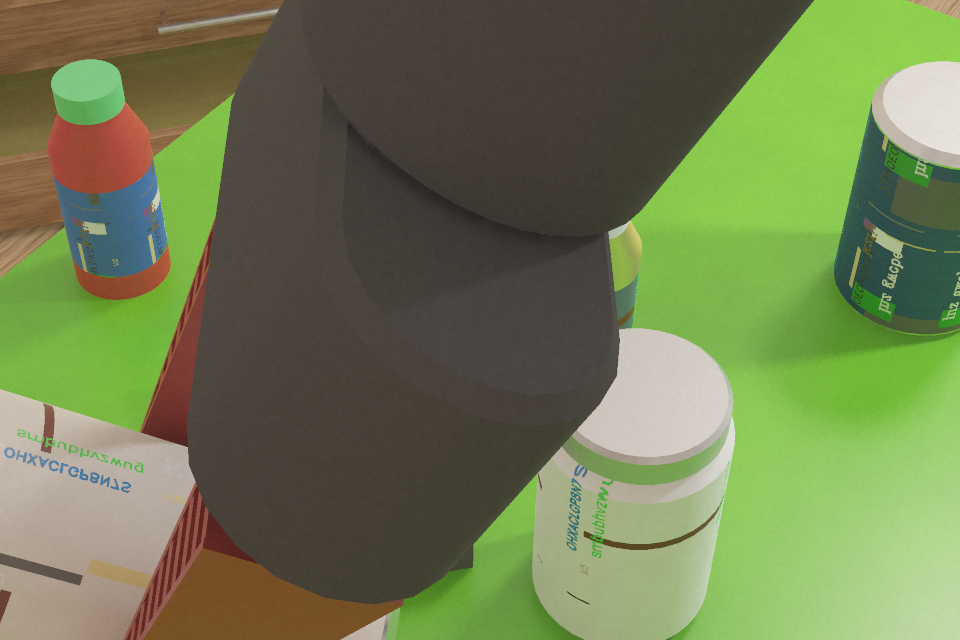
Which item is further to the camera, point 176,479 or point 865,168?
point 865,168

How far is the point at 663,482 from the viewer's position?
22.49 inches

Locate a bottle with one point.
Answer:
(106,184)

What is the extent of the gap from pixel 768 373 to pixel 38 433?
0.449 m

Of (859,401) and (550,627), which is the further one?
(859,401)

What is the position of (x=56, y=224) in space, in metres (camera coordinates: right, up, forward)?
(-0.461, 0.104, 1.774)

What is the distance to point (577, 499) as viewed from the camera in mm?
586

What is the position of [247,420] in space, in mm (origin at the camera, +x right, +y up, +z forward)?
(-37, -16, 262)

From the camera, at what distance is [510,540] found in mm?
683

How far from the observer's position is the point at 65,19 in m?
1.736

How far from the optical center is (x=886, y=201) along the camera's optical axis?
0.722 m

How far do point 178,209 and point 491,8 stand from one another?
0.607 m

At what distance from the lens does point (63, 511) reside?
357mm

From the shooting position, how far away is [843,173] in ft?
2.789

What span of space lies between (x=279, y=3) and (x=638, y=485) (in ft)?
4.337

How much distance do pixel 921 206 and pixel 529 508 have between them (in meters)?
0.215

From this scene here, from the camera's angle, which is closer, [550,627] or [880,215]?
[550,627]

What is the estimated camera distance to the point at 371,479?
0.829 ft
